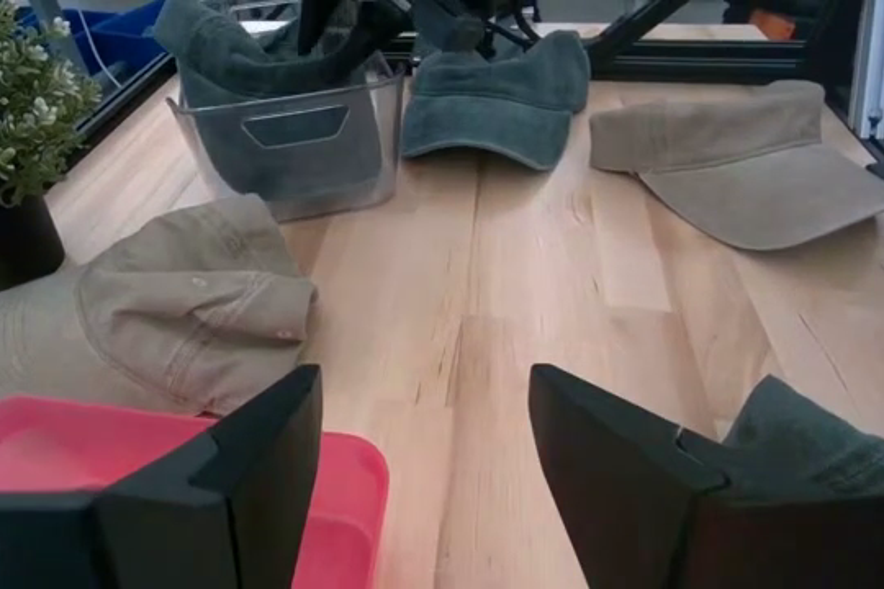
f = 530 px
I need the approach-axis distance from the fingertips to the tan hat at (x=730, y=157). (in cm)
31.1
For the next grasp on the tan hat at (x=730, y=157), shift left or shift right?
right
